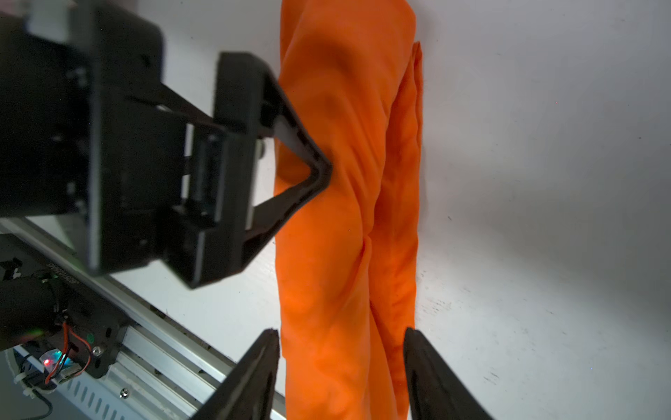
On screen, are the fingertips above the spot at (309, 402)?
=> yes
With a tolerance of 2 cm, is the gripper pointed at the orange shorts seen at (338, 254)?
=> yes
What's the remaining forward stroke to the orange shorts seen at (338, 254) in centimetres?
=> 4.3
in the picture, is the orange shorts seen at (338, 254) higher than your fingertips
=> yes
